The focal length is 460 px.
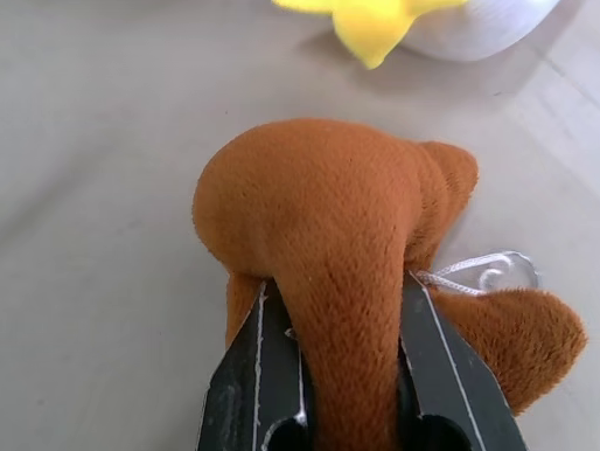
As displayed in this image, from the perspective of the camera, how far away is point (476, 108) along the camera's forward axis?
0.532 ft

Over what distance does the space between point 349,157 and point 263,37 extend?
0.313 ft

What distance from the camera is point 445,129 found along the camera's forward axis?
0.155 m

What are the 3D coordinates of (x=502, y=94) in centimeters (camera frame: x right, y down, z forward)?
(7.3, -4.8, 16.9)

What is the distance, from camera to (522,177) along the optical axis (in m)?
0.152

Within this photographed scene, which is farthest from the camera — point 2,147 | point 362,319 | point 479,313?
point 2,147

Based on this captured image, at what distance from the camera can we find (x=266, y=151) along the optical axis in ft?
0.260

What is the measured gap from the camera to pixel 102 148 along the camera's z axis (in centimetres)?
12.6

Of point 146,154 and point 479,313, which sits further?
point 146,154

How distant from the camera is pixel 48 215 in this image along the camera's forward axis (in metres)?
0.115

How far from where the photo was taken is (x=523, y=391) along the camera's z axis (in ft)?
0.270

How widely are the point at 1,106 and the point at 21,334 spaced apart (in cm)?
6.6

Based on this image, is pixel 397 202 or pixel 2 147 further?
pixel 2 147

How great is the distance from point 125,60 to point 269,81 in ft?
0.147

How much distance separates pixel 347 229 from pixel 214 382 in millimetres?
29

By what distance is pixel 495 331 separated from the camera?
0.085 m

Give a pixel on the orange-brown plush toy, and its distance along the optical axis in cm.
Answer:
(319, 210), 7.1 cm

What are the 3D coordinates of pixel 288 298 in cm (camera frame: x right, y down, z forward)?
(-0.2, 1.1, 6.7)
